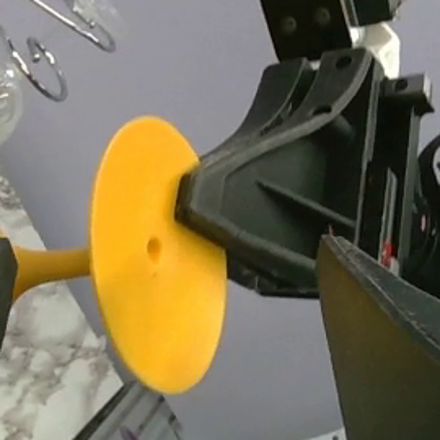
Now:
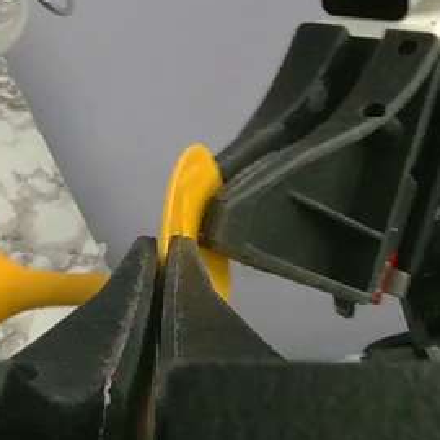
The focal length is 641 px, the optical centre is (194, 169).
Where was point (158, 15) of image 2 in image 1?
[144, 108]
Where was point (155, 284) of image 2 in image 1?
on the gripper
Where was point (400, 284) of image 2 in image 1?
moved
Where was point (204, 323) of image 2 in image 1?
on the gripper
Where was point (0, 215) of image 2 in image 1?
hidden
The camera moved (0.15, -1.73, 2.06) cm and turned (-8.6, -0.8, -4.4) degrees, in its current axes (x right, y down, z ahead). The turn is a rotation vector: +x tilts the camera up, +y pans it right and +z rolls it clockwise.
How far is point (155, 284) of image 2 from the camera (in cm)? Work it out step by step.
In image 1: it moves with the camera, so can't triangulate
Depth ≈ 11.5 cm
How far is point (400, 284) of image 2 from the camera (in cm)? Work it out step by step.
In image 1: it moved, so can't triangulate
Depth ≈ 22.4 cm
